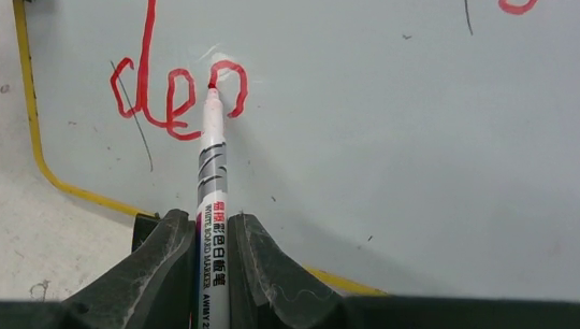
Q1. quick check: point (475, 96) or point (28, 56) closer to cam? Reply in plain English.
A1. Looks like point (475, 96).

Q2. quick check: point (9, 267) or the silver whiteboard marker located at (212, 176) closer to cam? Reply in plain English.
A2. Looks like the silver whiteboard marker located at (212, 176).

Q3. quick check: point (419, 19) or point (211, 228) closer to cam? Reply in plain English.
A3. Looks like point (211, 228).

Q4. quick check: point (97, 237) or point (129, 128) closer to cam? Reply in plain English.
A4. Looks like point (129, 128).

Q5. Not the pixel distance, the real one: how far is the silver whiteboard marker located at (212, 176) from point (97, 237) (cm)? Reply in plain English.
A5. Just about 14.0 cm.

